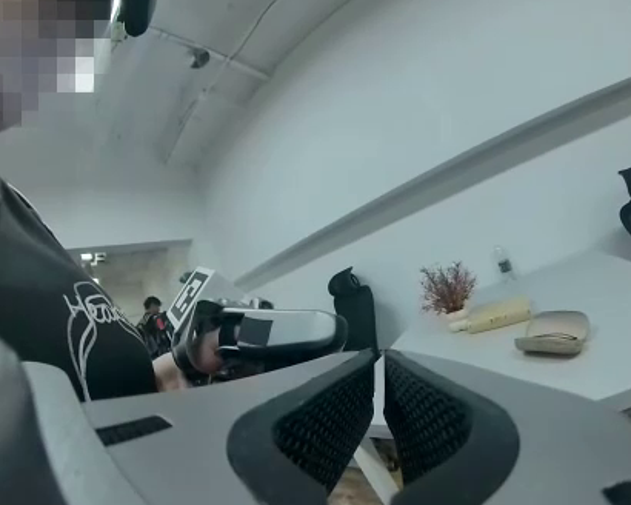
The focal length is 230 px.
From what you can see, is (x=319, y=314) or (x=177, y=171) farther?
(x=177, y=171)

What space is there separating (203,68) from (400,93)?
1726mm

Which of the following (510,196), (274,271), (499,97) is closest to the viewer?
(499,97)

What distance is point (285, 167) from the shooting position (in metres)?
1.815

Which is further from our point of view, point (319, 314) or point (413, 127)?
point (413, 127)

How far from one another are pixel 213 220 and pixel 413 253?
2342 millimetres

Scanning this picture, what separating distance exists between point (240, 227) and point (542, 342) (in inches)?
94.27

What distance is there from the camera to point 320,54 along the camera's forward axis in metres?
1.477

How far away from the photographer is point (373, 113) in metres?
1.251

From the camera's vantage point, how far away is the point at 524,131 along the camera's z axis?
79.9cm

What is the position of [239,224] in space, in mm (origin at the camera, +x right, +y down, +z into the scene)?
(-762, -275, 2360)

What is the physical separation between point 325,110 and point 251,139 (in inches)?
35.73

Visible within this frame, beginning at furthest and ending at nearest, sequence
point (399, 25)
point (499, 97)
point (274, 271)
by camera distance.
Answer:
point (274, 271), point (399, 25), point (499, 97)

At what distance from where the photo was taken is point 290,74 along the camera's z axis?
1.710m

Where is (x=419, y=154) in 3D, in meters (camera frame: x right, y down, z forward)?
(0.535, -0.530, 1.094)

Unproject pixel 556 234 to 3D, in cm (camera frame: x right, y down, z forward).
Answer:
(118.5, -7.7, 76.5)

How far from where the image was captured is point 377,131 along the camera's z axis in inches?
49.08

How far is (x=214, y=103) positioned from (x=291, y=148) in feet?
3.682

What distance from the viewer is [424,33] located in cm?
94.9

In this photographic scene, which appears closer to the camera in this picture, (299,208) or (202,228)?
(299,208)

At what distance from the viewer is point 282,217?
1.894 meters

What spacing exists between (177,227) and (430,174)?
2.727 meters

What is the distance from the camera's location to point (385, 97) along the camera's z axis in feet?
3.884
